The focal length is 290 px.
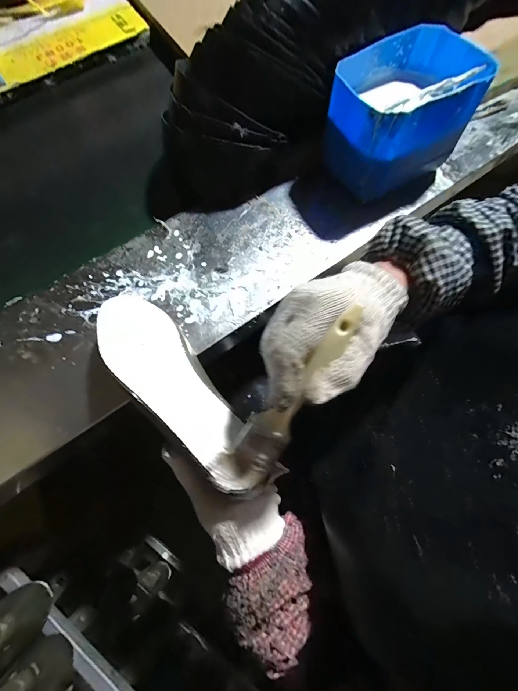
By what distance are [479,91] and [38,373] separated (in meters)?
0.663

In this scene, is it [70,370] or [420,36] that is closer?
[70,370]

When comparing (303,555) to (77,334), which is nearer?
(303,555)

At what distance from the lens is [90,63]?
0.611 meters

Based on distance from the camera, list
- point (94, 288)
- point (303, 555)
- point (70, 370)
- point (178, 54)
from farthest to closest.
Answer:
point (178, 54) > point (94, 288) > point (70, 370) > point (303, 555)

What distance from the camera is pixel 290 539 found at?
27.4 cm

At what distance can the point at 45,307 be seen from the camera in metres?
0.397

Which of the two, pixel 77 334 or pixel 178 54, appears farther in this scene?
pixel 178 54

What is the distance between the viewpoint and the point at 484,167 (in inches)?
19.78

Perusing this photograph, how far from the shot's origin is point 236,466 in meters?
0.244

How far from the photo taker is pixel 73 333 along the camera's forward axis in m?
0.380

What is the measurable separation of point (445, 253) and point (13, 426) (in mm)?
475

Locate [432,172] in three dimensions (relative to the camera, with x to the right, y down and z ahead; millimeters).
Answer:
(280, -279, 465)

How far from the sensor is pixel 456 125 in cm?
40.3

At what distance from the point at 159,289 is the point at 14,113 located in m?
0.529

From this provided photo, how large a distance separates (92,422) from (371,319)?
32.6 centimetres

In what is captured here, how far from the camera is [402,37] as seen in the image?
40.8 centimetres

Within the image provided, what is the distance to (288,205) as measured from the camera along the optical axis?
0.453 meters

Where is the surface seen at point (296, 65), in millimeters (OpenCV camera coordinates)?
(47, -353, 363)

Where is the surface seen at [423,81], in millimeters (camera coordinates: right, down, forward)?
(254, -408, 445)

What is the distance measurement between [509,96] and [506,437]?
2.347 feet

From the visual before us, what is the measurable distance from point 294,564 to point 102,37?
0.973m

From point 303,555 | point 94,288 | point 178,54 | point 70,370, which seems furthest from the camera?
point 178,54
